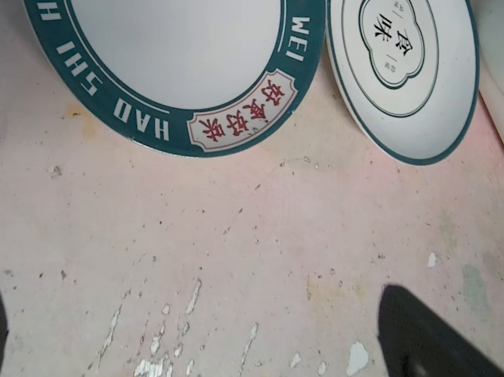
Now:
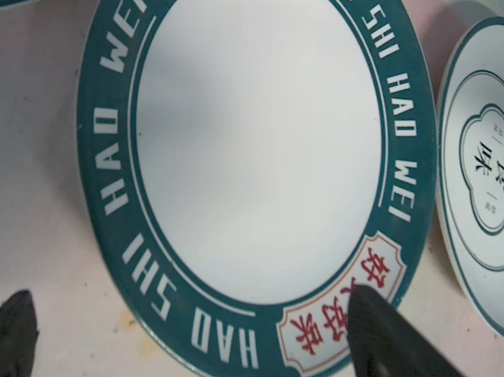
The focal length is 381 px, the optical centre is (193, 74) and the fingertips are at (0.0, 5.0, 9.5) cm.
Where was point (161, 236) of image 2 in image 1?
[89, 47]
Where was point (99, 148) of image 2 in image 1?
out of view
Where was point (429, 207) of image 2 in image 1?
[319, 49]
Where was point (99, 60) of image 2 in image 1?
out of view
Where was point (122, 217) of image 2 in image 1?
[56, 26]
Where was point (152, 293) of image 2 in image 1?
[82, 78]
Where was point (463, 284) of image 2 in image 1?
[358, 121]
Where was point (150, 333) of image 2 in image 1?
[82, 105]
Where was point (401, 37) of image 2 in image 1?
out of view
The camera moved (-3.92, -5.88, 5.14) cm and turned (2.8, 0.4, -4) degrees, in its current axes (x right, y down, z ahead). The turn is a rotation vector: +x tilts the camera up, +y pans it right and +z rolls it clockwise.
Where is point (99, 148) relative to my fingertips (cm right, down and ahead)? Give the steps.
Match in image 1: out of view, so can't triangulate
Depth by eye ≈ 12.1 cm
Right of the camera ≈ -3.0 cm
Down from the camera ≈ 2.2 cm
From the fingertips = (right, down, depth) - fingertips = (-3.0, 2.2, 12.1) - (0.0, 5.0, 9.5) = (-3.0, -2.8, 2.6) cm
Between the fingers? no
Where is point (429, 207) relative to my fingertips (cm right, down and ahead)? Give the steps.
Match in image 1: (319, 49)
Lens distortion: small, but non-square pixels can throw off triangulation
Depth by eye ≈ 18.5 cm
Right of the camera ≈ 11.5 cm
Down from the camera ≈ 6.0 cm
From the fingertips = (right, down, depth) - fingertips = (11.5, 6.0, 18.5) - (0.0, 5.0, 9.5) = (11.5, 1.0, 9.0) cm
Between the fingers? no
